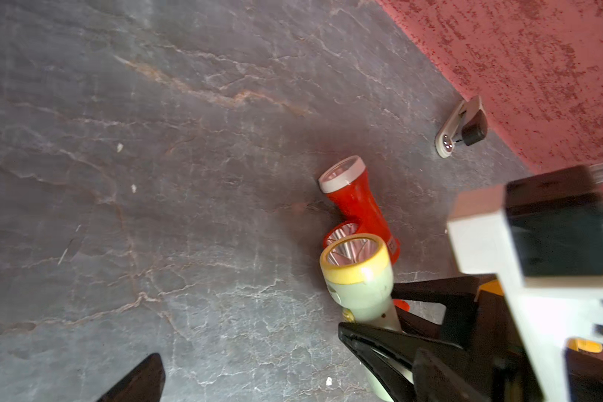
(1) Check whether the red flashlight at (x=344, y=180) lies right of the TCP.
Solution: yes
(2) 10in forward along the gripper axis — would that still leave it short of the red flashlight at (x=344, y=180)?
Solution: no
